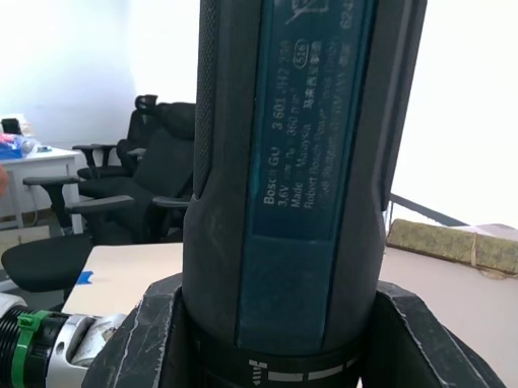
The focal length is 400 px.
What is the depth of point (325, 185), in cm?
6.0
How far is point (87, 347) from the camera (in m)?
0.264
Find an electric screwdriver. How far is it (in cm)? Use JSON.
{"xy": [306, 78], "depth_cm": 5.7}
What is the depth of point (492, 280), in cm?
56.0
